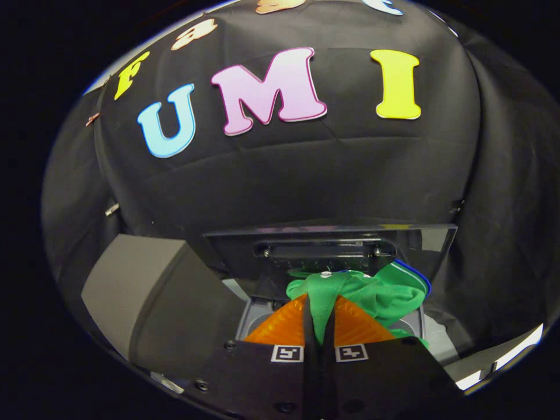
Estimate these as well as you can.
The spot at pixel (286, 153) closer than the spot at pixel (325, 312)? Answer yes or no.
No

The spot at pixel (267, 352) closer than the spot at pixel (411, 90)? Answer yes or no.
Yes

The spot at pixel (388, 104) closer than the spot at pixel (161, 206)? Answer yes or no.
Yes

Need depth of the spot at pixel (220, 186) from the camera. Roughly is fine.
83 centimetres

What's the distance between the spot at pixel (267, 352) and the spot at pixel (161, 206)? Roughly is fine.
118 centimetres

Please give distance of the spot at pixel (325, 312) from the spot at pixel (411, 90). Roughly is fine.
76 centimetres

